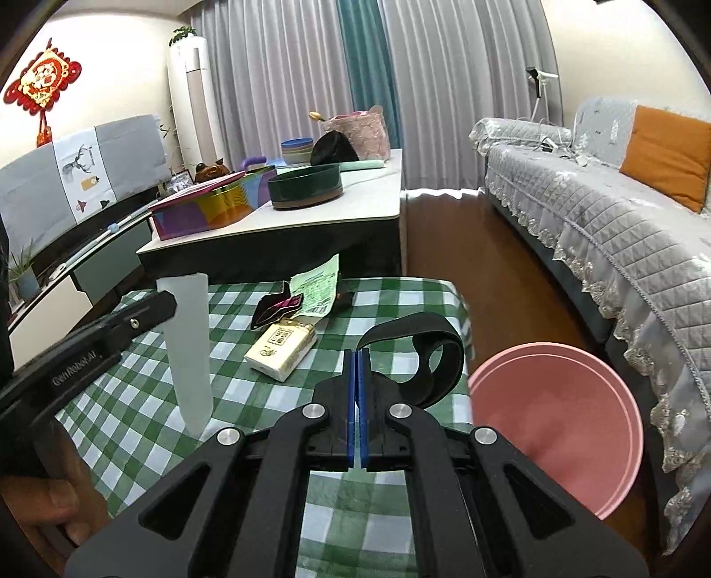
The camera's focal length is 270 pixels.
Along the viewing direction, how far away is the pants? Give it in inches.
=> I can't see the pants here.
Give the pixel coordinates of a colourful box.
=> (x=209, y=209)
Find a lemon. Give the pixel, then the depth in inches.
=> There isn't a lemon in this view.
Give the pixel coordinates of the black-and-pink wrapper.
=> (x=276, y=309)
